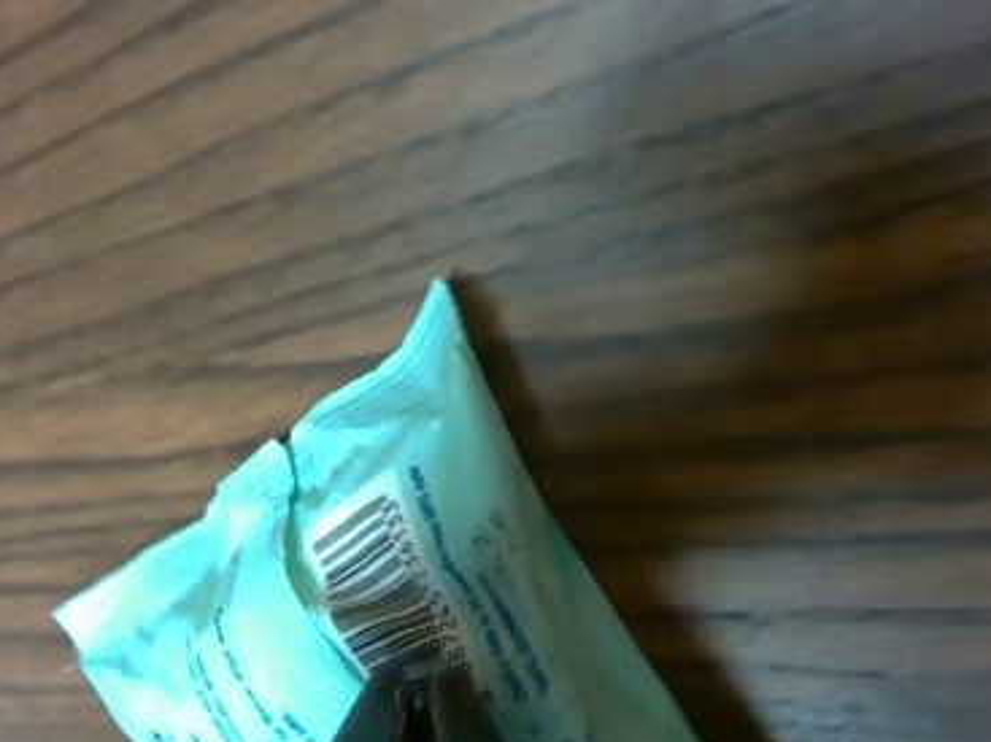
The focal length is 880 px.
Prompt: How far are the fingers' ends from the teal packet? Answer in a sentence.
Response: The gap from the gripper tips to the teal packet is around 1.9 centimetres.

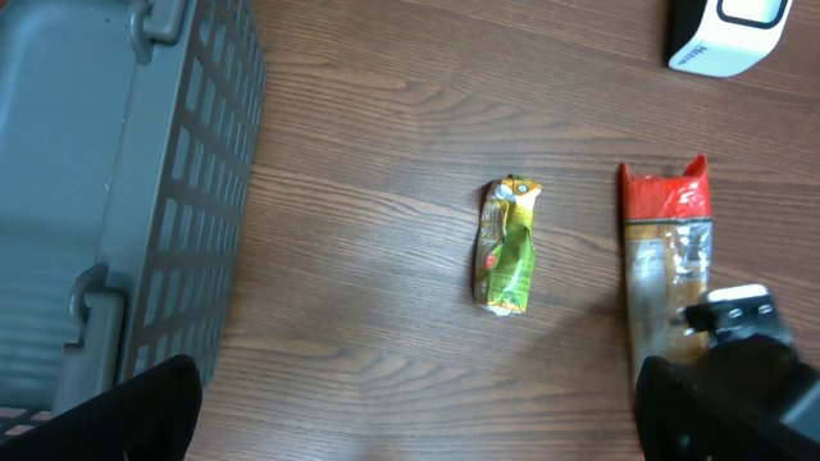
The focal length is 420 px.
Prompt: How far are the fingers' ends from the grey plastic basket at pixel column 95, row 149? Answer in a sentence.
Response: The gap from the gripper tips to the grey plastic basket is around 44.6 centimetres.

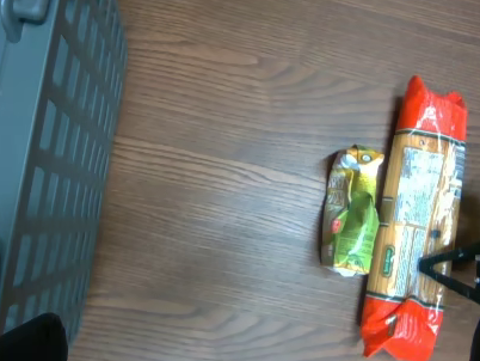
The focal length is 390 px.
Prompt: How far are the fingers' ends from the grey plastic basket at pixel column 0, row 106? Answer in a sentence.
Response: The gap from the gripper tips to the grey plastic basket is around 16.3 centimetres.

